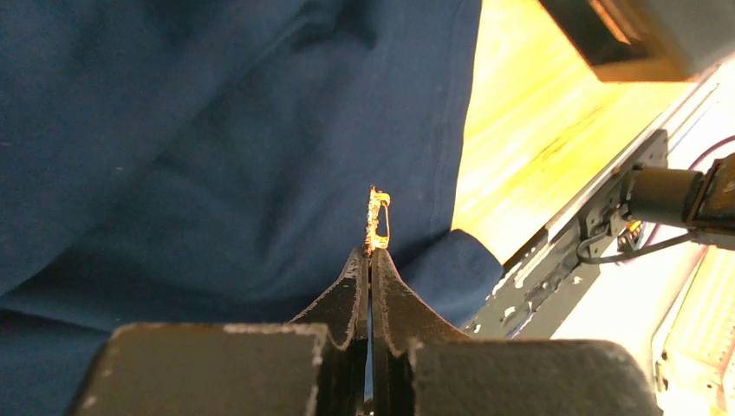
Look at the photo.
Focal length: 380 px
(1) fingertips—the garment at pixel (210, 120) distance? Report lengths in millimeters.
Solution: Roughly 94 mm
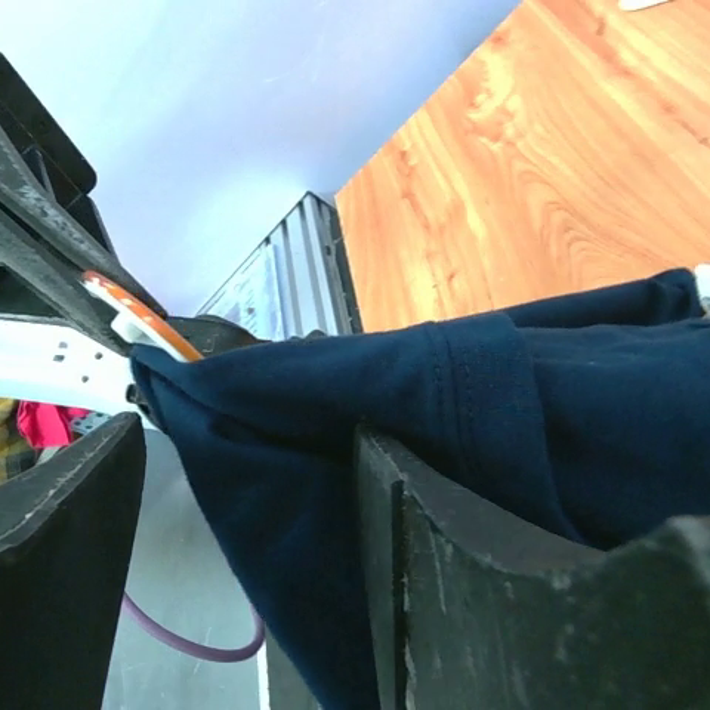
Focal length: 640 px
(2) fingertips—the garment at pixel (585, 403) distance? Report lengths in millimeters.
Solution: Roughly 75 mm
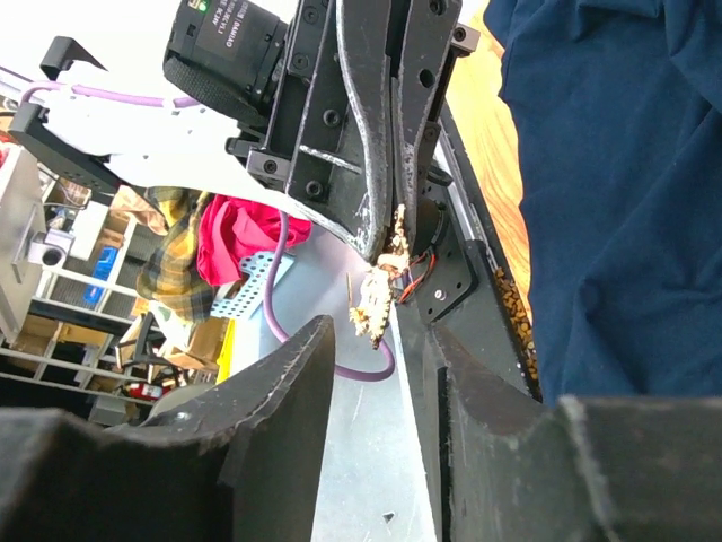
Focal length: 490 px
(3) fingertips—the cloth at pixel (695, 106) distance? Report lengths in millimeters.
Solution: Roughly 269 mm
